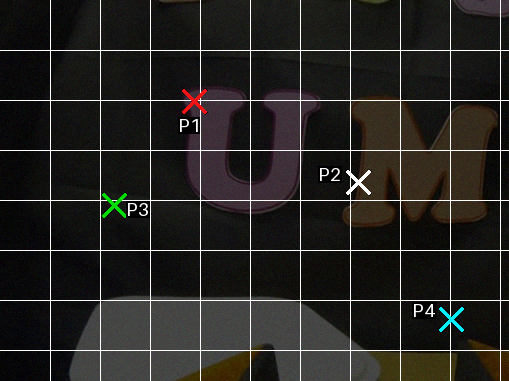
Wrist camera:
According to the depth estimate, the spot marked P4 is 27.5 inches from the camera.
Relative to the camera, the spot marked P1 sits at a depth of 30.4 inches.
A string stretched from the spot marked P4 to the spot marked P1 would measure 30.9 inches.
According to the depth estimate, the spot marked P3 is 32.2 inches from the camera.
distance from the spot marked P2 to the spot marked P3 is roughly 21.7 inches
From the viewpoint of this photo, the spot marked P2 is 28.3 inches away.
